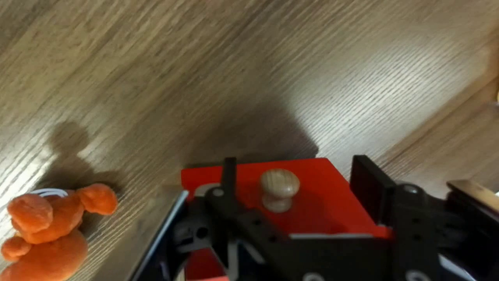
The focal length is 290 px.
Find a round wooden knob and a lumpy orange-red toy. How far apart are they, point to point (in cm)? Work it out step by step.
Round wooden knob: pixel (279, 182), depth ≈ 17.2 cm
Lumpy orange-red toy: pixel (45, 251), depth ≈ 17.9 cm
Difference in the image plane ≈ 15.2 cm
Depth difference = 17.9 - 17.2 = 0.7 cm
Distance = √(difference in the image plane² + depth difference²) = √(15.2² + 0.7²) = 15.2 cm
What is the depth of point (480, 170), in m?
0.289
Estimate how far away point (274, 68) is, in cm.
18.5
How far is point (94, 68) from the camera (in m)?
0.163
